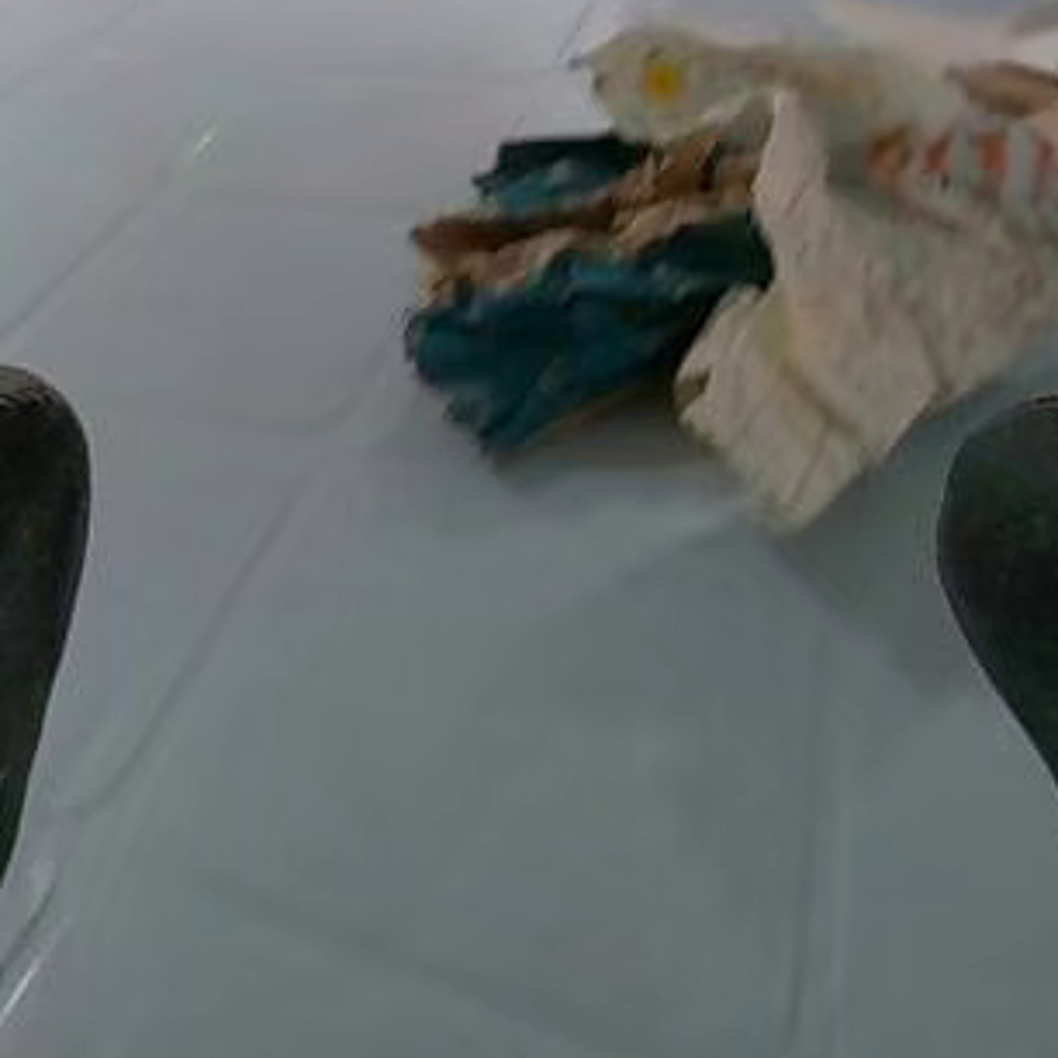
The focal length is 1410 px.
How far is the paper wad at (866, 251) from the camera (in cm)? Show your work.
Real size ≈ 8.8 cm
Edges: (700, 40), (971, 385)
Size in pixels = √((971 - 700)² + (385 - 40)²) = 439 px
Depth = focal length × real size / size in pixels = 1410 × 8.8 / 439 = 28.3 cm
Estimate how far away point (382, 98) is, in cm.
48.3
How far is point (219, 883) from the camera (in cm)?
20.2
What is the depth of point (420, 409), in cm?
30.6
